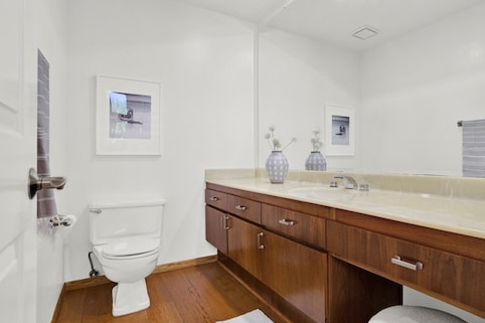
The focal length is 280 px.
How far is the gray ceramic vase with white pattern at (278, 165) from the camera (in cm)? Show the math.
Edge pixels: (277, 150), (277, 184)
True span ≈ 27.9 cm
Span in the image = 184 - 150 = 34 px
Depth = focal length × true span / span in the image = 280 × 27.9 / 34 = 229.8 cm
